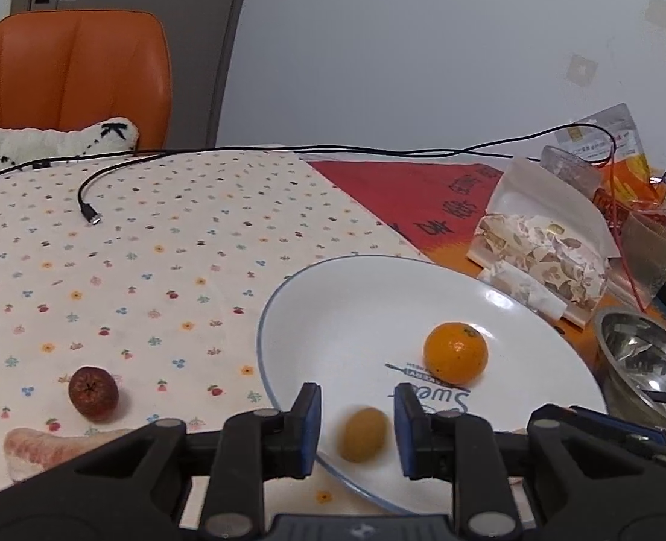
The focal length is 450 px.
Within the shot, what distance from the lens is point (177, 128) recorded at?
1.681m

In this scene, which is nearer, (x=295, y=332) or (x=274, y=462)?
(x=274, y=462)

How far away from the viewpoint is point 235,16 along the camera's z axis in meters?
1.547

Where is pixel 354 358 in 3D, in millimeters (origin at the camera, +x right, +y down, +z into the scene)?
(13, 53, 267)

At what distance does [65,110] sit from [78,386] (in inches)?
29.83

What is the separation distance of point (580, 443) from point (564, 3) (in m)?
0.891

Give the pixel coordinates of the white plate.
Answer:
(341, 307)

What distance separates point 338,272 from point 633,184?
0.582 meters

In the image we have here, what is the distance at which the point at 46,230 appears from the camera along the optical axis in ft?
1.025

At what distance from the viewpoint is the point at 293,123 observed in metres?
1.373

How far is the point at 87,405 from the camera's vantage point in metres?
0.182

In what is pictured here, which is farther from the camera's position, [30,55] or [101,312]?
[30,55]

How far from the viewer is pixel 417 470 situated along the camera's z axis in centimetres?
10.0

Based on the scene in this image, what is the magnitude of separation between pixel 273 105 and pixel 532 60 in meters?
0.922

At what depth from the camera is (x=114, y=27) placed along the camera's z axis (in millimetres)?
691

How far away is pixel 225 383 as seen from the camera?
0.235 metres

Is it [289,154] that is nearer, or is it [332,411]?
[332,411]

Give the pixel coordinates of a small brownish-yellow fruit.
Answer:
[362,434]

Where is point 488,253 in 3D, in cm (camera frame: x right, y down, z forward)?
(15.2, -1.7, 42.2)
